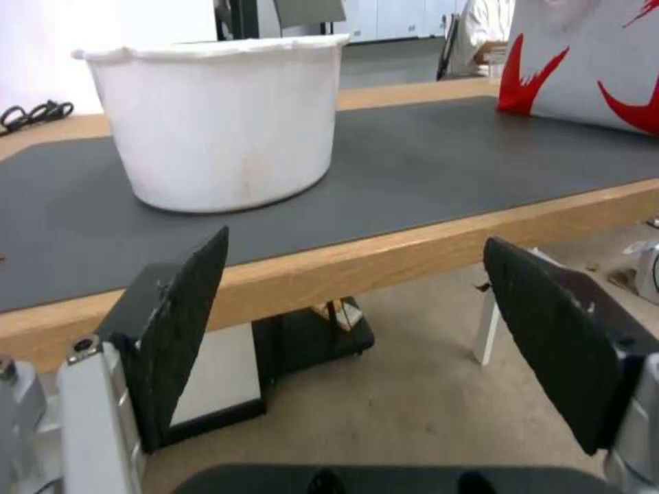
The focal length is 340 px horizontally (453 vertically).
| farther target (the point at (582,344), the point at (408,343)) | point at (408,343) |
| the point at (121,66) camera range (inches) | 8.8 |
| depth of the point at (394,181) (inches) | 12.7 |
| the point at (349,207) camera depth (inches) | 11.0 |
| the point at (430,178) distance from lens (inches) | 12.8 |
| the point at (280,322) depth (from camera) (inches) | 52.6 |
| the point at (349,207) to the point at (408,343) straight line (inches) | 44.1 |
